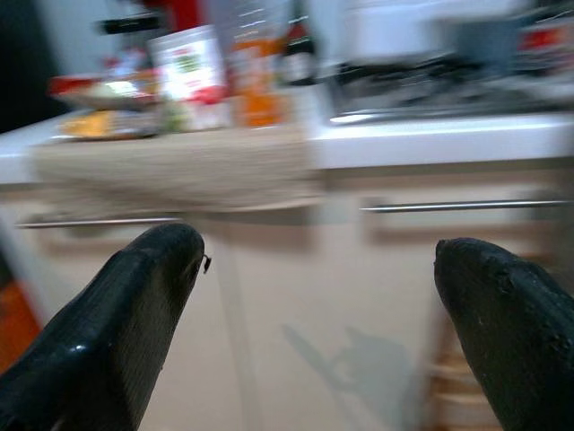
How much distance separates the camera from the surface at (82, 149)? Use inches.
Approx. 17.1 inches.
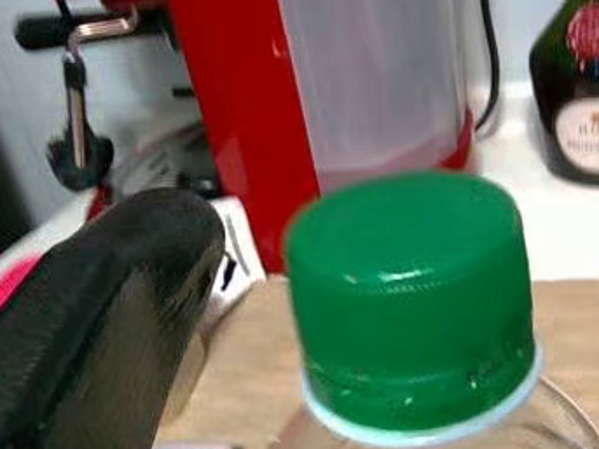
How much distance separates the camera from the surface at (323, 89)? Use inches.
Approx. 14.6 inches.
